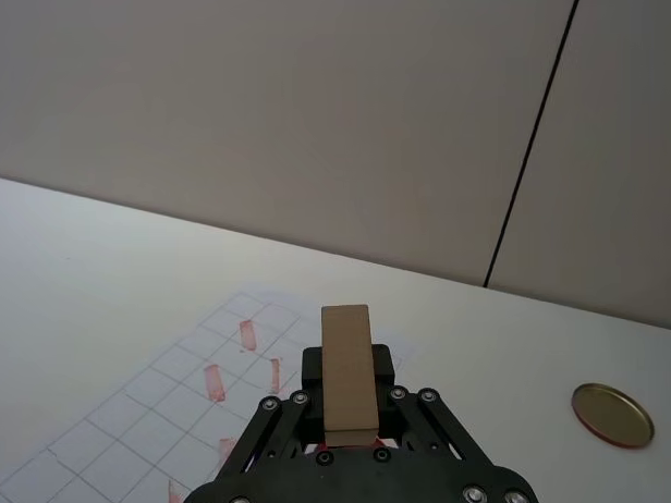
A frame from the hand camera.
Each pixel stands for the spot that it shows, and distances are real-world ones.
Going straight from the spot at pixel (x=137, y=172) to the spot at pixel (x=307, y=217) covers 0.26 metres.
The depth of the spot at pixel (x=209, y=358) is 0.41 metres.
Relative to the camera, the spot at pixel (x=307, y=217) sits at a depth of 0.58 metres.
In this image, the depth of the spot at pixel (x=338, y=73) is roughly 0.49 metres.
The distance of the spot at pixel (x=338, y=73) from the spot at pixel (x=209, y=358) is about 0.34 metres.
